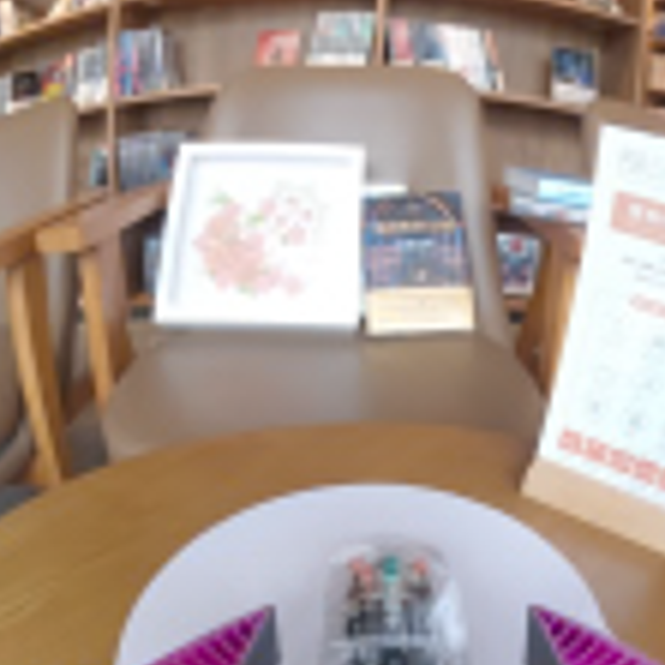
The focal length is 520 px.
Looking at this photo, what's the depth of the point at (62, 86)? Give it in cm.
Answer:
164.2 cm
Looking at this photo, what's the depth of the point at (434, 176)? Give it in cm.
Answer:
82.4 cm
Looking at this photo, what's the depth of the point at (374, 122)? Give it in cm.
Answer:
83.2 cm
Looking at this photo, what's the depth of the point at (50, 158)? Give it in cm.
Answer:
82.4 cm
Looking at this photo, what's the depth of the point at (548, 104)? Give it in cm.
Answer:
159.6 cm
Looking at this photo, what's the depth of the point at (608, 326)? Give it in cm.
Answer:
24.7 cm
